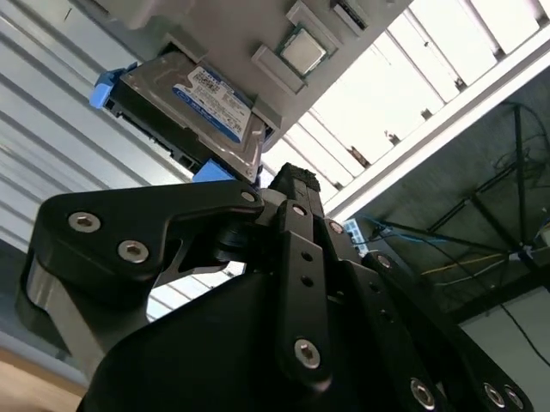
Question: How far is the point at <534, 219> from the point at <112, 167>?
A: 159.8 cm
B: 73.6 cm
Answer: A

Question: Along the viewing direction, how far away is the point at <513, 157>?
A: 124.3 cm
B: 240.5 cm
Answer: A

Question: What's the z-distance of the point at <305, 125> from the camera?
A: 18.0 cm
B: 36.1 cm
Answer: B

